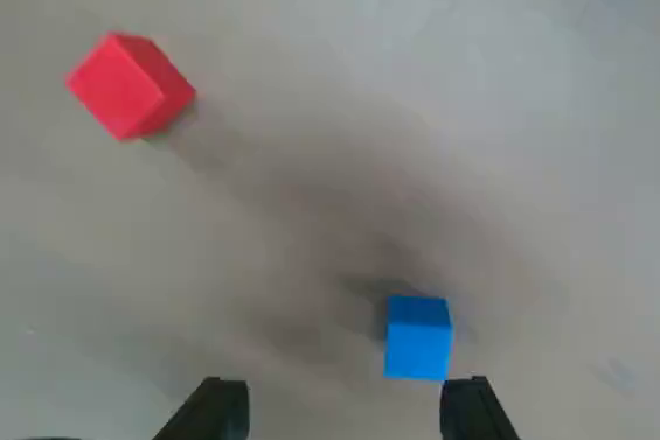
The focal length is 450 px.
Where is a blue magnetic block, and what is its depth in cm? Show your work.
Position in the image: (417, 335)
Opposite edges: (415, 379), (421, 296)
Apparent size = √((421 − 415)² + (379 − 296)²) = 83 px
Real size ≈ 4.8 cm
Distance from the camera = focal length × real size / apparent size = 450 × 4.8 / 83 = 26.0 cm
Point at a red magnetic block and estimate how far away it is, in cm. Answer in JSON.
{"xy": [129, 84], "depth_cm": 20.2}
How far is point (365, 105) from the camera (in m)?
0.241
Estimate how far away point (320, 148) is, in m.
0.250
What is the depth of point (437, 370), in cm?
25.0
